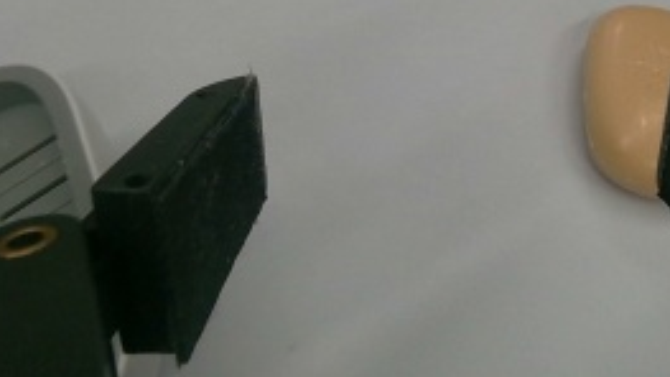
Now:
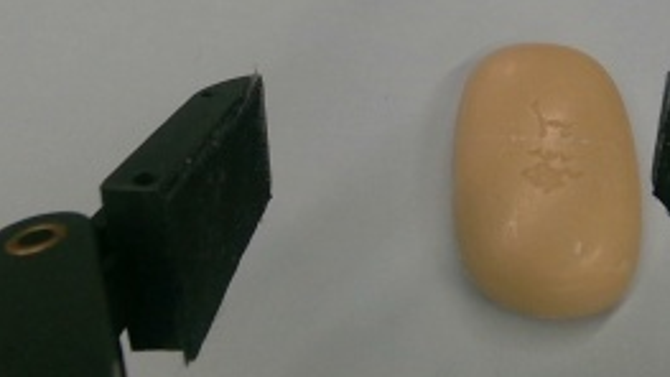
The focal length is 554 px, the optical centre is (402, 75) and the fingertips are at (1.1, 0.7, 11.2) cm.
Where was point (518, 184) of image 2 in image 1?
[643, 100]
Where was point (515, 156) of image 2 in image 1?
[640, 78]
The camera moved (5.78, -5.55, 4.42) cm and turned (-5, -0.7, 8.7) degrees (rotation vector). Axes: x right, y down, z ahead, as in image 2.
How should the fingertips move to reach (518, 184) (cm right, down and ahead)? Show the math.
Match in image 1: (643, 100)
Lens distortion: small
Corrected for the turn = (643, 100) rotated by (5, 0.7, -8.7) degrees = (649, 14)
Parallax in y = 14 − 184 = -170 px
Pixels from centre = 14 − 75 = -61 px
Depth = (focal length × move down − pixels from centre × move ahead) / parallax = (554 × (-5.55) − (-61) × 4.42) / (-170) = (-3074.7 − (-269.62)) / (-170) = -2805.08 / (-170) = 16.5 cm
Right of the camera = (x − centre x) × depth / focal length = (518 − 402) × 16.5 / 554 = 3.5 cm
Down from the camera = (y − centre y) × depth / focal length = (184 − 75) × 16.5 / 554 = 3.2 cm
Offset = (right, down, depth) − fingertips = (3.5, 3.2, 16.5) − (1.1, 0.7, 11.2) = (2.4, 2.5, 5.3) cm
Between the fingers? no
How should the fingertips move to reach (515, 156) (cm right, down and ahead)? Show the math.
Match in image 1: (640, 78)
Lens distortion: small
Corrected for the turn = (640, 78) rotated by (5, 0.7, -8.7) degrees = (644, -7)
Parallax in y = -7 − 156 = -163 px
Pixels from centre = -7 − 75 = -82 px
Depth = (focal length × move down − pixels from centre × move ahead) / parallax = (554 × (-5.55) − (-82) × 4.42) / (-163) = (-3074.7 − (-362.44)) / (-163) = -2712.26 / (-163) = 16.6 cm
Right of the camera = (x − centre x) × depth / focal length = (515 − 402) × 16.6 / 554 = 3.4 cm
Down from the camera = (y − centre y) × depth / focal length = (156 − 75) × 16.6 / 554 = 2.4 cm
Offset = (right, down, depth) − fingertips = (3.4, 2.4, 16.6) − (1.1, 0.7, 11.2) = (2.3, 1.7, 5.4) cm
Between the fingers? no
